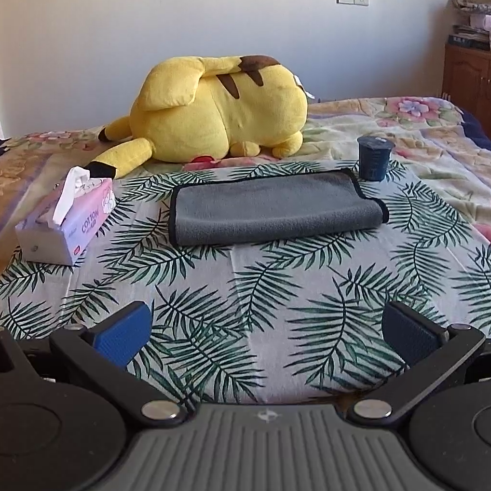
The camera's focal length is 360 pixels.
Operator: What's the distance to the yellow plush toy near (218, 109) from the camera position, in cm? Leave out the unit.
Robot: 70.1
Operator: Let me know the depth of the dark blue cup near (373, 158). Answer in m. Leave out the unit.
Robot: 0.585
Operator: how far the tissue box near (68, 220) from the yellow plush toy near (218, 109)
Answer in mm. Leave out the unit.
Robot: 407
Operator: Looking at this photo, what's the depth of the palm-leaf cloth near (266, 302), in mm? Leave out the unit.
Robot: 358
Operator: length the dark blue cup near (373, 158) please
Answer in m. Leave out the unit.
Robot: 0.078
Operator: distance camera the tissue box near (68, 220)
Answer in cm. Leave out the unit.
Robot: 39.3
